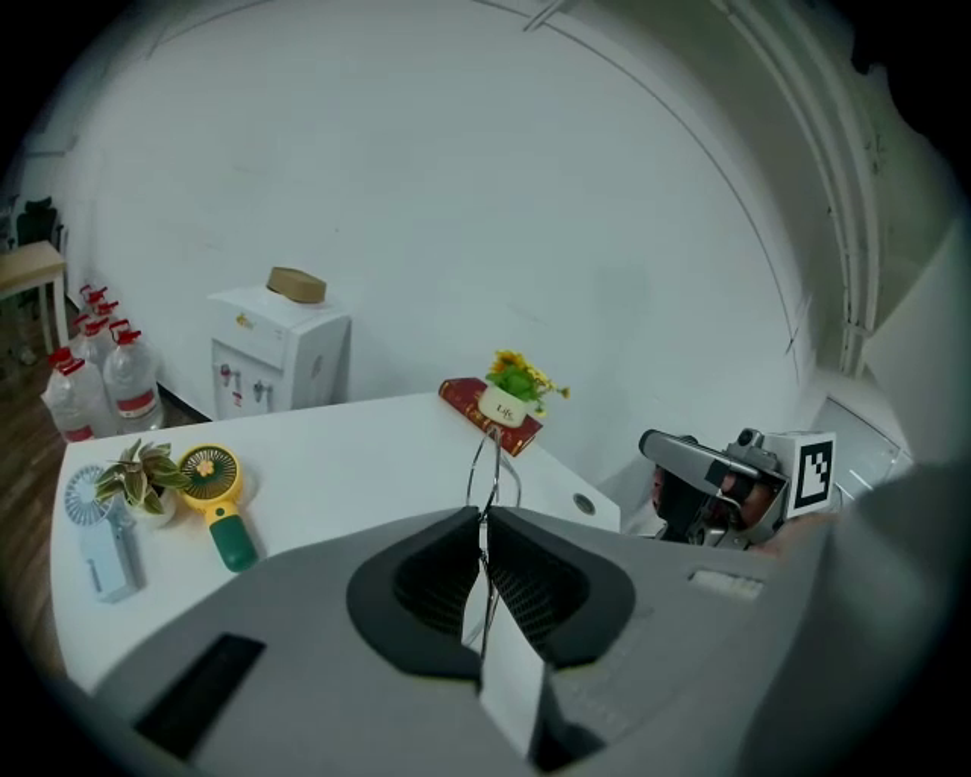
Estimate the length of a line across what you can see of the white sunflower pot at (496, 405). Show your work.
Real size ≈ 12.4 cm
Opposite edges: (481, 396), (523, 419)
Size in the image = √((523 − 481)² + (419 − 396)²) = 48 px
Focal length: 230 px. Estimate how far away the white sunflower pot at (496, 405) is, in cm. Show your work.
Distance = focal length × real size / size in the image = 230 × 12.4 / 48 = 59.4 cm
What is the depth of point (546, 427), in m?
0.95
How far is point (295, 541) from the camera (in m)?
0.19
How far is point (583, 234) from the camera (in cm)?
64.6
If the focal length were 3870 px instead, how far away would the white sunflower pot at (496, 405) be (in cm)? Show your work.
Distance = focal length × real size / size in the image = 3870 × 12.4 / 48 = 999.8 cm
